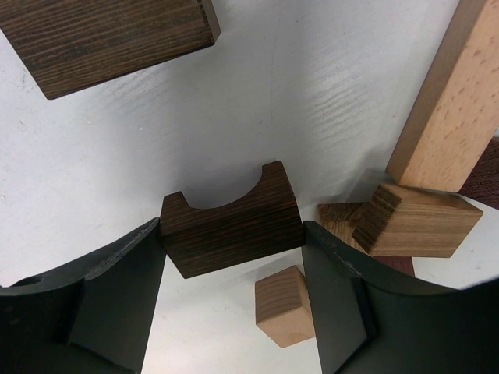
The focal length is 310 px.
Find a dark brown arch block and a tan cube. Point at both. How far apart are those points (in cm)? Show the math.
Dark brown arch block: at (205, 241), depth ~ 13.3 cm
Tan cube: at (281, 294), depth ~ 17.5 cm
Difference in the image plane ~ 5.3 cm
Depth difference = 17.5 - 13.3 = 4.2 cm
Distance = sqrt(difference in the image plane**2 + depth difference**2) = sqrt(5.3**2 + 4.2**2) = 6.8 cm
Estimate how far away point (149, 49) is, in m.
0.09
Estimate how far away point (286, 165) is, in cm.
14.8
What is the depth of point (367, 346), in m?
0.07
